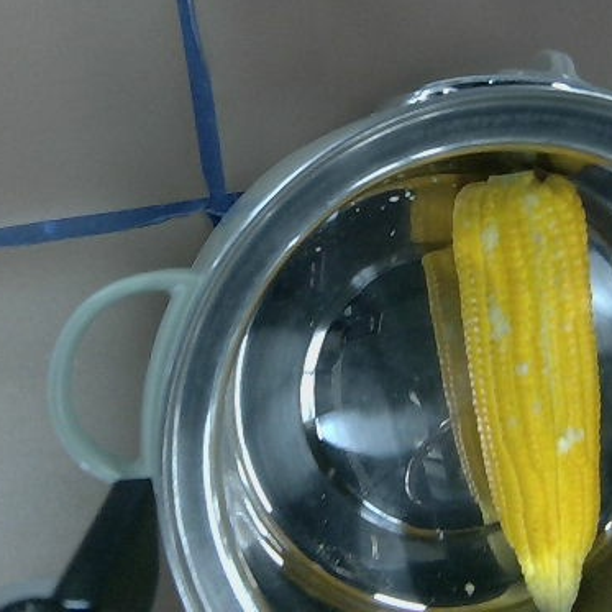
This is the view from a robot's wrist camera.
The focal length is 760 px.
Prompt: camera to the pot handle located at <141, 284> distance pls
Measure in cm.
Response: 24.0 centimeters

Prompt: Determine the axial distance between the fingertips and the corn located at <520, 230>. Measure in cm.
Response: 12.3 centimeters

Prompt: distance left right from fingers to the corn located at <520, 230>? Measure in cm.
Response: Right 5.9 centimeters

Prompt: Which way must you shift to be aligned with the pot handle: left or right?
Response: Left

Prompt: In the gripper's own frame, where vertically is the pot handle compared with the gripper's line of pointing? Measure in cm.
Response: Up 2.8 centimeters

